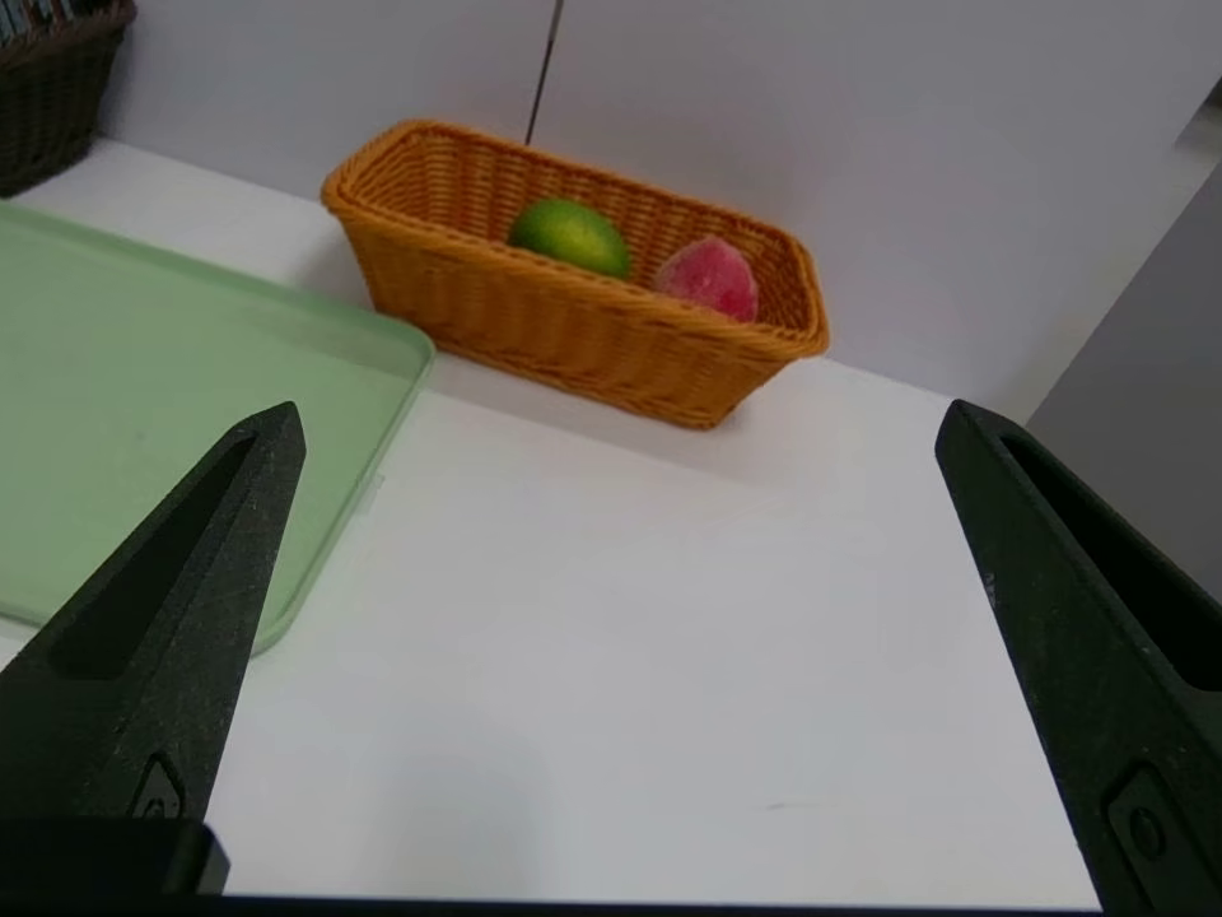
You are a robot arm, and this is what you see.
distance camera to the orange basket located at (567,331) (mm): 468
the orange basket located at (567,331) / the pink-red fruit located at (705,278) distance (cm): 10
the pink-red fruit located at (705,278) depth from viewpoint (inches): 20
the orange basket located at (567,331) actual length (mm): 274
